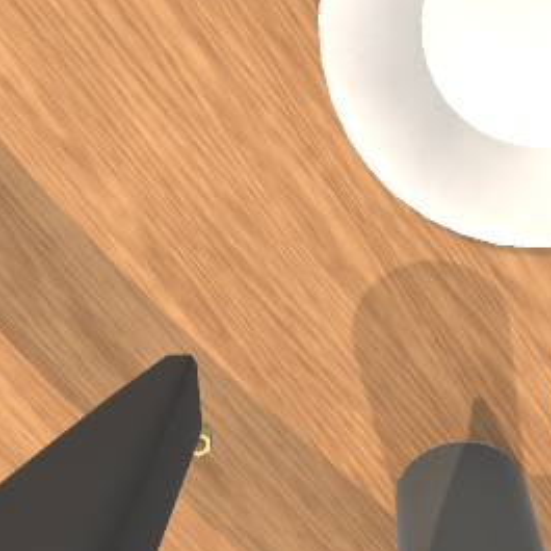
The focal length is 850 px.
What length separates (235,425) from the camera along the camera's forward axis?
34.2 cm

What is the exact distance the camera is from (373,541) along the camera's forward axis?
0.360 metres

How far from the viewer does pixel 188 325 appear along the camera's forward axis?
32.7cm

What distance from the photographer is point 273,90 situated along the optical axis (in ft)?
0.943

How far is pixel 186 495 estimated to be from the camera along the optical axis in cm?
35.8

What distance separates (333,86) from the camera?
0.270 meters

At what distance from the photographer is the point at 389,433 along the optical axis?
33.8 cm

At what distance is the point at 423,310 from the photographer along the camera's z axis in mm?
315

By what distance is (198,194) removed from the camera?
30.5 centimetres
